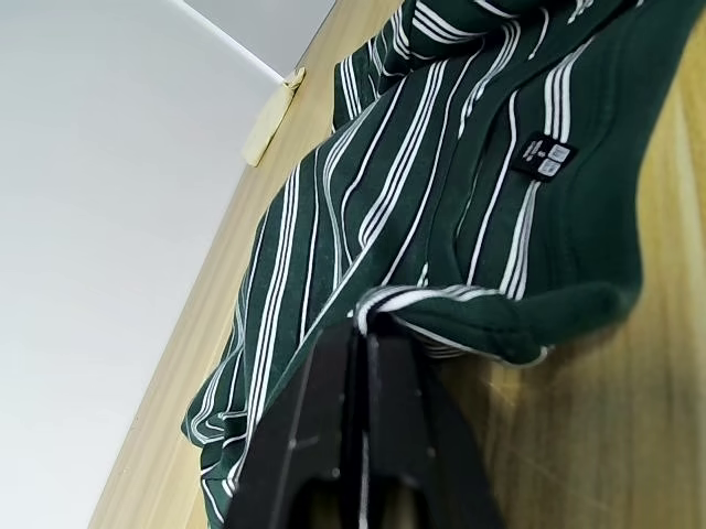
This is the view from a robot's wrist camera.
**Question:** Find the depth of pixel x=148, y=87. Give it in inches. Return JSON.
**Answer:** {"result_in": 27.7}

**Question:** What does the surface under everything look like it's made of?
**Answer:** It looks like light wood or a wood-effect laminate.

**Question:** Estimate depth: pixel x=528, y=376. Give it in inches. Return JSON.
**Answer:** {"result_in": 4.0}

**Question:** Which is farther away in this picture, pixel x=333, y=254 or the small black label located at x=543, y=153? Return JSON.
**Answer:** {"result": "pixel x=333, y=254"}

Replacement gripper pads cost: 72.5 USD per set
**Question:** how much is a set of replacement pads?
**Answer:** 72.5 USD

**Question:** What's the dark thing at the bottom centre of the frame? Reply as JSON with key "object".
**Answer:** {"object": "gripper"}

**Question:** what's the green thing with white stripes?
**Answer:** a piece of striped clothing or cloth

